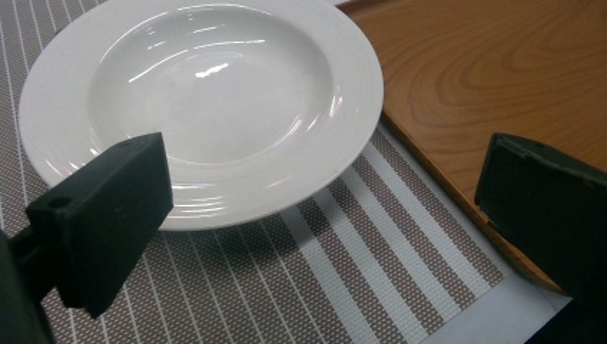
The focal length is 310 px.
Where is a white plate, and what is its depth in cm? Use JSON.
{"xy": [245, 75], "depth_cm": 23.1}
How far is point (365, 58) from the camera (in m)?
0.206
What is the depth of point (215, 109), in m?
0.214
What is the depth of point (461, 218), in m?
0.185
